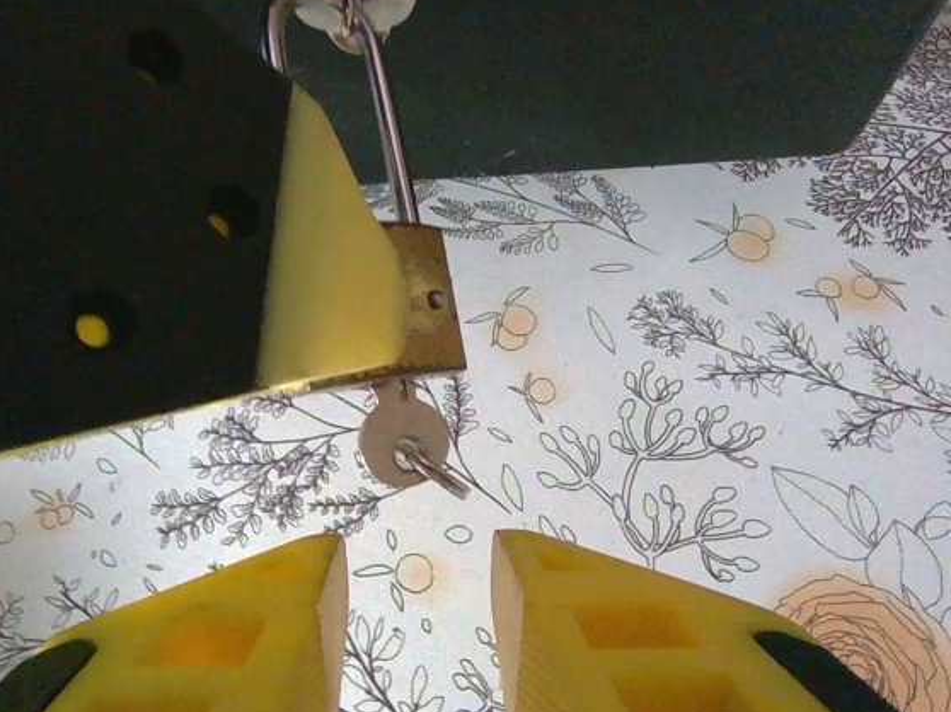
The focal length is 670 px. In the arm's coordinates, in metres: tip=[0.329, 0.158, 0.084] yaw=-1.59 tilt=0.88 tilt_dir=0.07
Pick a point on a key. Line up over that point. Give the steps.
Key: at (401, 438)
Going straight down, the gripper lands at: (449, 587)
Error right in the picture ≈ -0.003 m
Error up in the picture ≈ 0.020 m
Picture right, in the arm's axes = (cos(yaw), sin(yaw)) = (cos(-1.59), sin(-1.59)) = (-0.019, -1.000)
Picture up, in the arm's axes = (-sin(yaw), cos(yaw)) = (1.000, -0.019)
Move = error right * picture right + error up * picture up = -0.003 * (-0.019, -1.000) + 0.020 * (1.000, -0.019) = (0.020, 0.003) m
Target = tip + move = (0.329, 0.158) + (0.020, 0.003) = (0.349, 0.161) m
Length of the move = sqrt(0.020^2 + 0.003^2) = 0.02022 m
Lined up to begin with (within 0.02 m)? 0.02022 >= 0.02, so no
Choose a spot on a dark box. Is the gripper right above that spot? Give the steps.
Dark box: at (628, 40)
Going straight down, the gripper lands at: (449, 587)
Error right in the picture ≈ 0.046 m
Error up in the picture ≈ 0.106 m
Picture right, in the arm's axes = (cos(yaw), sin(yaw)) = (cos(-1.59), sin(-1.59)) = (-0.019, -1.000)
Picture up, in the arm's axes = (-sin(yaw), cos(yaw)) = (1.000, -0.019)
Move = error right * picture right + error up * picture up = 0.046 * (-0.019, -1.000) + 0.106 * (1.000, -0.019) = (0.105, -0.048) m
Target = tip + move = (0.329, 0.158) + (0.105, -0.048) = (0.434, 0.110) m
Length of the move = sqrt(0.105^2 + (-0.048)^2) = 0.115 m
Lined up (within 0.02 m)? 0.115 >= 0.02, so no
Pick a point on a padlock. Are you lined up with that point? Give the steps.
Padlock: at (435, 304)
Going straight down, the gripper lands at: (449, 587)
Error right in the picture ≈ 0.003 m
Error up in the picture ≈ 0.041 m
Picture right, in the arm's axes = (cos(yaw), sin(yaw)) = (cos(-1.59), sin(-1.59)) = (-0.019, -1.000)
Picture up, in the arm's axes = (-sin(yaw), cos(yaw)) = (1.000, -0.019)
Move = error right * picture right + error up * picture up = 0.003 * (-0.019, -1.000) + 0.041 * (1.000, -0.019) = (0.041, -0.004) m
Target = tip + move = (0.329, 0.158) + (0.041, -0.004) = (0.370, 0.154) m
Length of the move = sqrt(0.041^2 + (-0.004)^2) = 0.041 m
Lined up (within 0.02 m)? 0.041 >= 0.02, so no
